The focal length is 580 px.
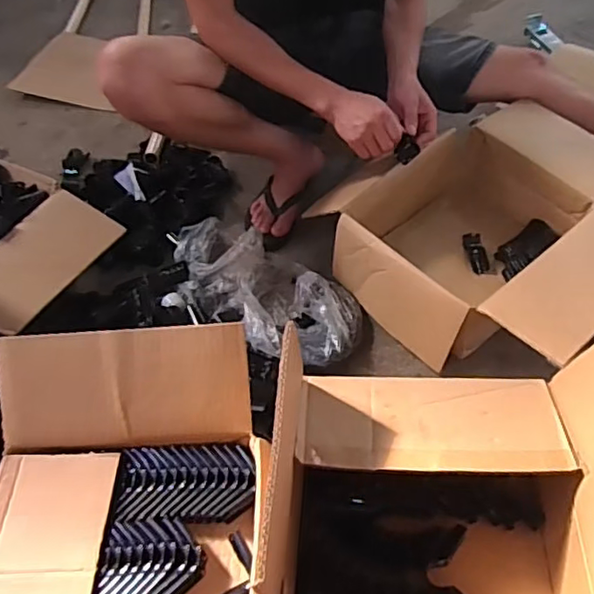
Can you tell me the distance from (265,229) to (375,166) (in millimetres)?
230

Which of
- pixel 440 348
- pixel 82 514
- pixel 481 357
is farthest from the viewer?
pixel 481 357

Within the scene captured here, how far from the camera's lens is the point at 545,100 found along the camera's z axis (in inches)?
40.65

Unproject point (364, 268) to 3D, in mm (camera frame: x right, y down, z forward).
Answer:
(109, -46, 917)

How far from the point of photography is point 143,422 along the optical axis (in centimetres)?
72.2

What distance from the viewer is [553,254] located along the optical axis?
81.6 centimetres

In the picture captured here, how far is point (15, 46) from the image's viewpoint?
5.209 feet

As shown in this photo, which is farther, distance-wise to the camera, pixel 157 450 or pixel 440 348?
pixel 440 348

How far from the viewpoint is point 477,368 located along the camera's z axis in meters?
0.916

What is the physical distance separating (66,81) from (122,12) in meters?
0.370

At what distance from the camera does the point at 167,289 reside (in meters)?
1.014

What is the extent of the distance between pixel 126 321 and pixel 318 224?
1.265 feet

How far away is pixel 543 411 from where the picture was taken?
0.668 m

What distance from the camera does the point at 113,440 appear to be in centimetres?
72.4

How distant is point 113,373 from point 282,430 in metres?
0.256

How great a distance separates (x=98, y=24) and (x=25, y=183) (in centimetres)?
83.5

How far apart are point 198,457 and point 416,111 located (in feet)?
2.057

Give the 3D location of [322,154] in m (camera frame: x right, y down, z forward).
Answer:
(0.053, -0.287, 1.152)

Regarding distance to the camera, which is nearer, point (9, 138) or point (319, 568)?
point (319, 568)

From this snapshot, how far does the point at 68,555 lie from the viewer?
0.659m

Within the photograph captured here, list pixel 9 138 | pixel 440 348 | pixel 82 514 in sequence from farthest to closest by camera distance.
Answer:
pixel 9 138, pixel 440 348, pixel 82 514

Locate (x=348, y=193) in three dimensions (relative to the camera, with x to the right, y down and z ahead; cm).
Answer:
(8.9, -17.6, 97.0)

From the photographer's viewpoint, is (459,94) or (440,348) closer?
(440,348)
